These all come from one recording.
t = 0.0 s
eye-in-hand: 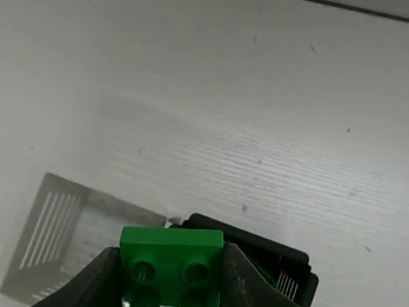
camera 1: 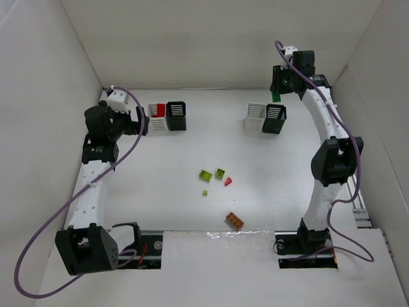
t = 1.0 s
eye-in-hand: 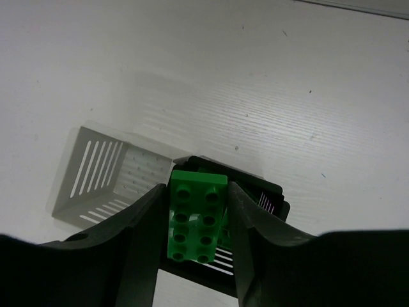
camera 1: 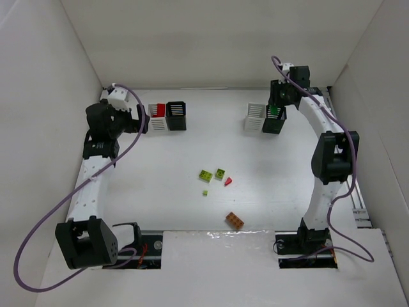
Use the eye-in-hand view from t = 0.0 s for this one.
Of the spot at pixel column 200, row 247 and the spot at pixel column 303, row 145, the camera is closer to the spot at pixel column 200, row 247.
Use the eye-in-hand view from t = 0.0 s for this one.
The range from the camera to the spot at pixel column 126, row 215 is 35.5 cm.
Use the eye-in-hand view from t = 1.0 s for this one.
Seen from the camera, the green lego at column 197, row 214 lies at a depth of 14.3 cm.
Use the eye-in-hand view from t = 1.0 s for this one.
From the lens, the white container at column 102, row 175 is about 25.1 cm away.
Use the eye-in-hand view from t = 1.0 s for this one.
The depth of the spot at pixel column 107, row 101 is 29.1 cm.
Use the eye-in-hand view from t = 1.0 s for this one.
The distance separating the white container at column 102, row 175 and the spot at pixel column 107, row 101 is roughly 9.2 cm.
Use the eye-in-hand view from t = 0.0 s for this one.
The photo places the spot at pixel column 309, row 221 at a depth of 35.3 cm.
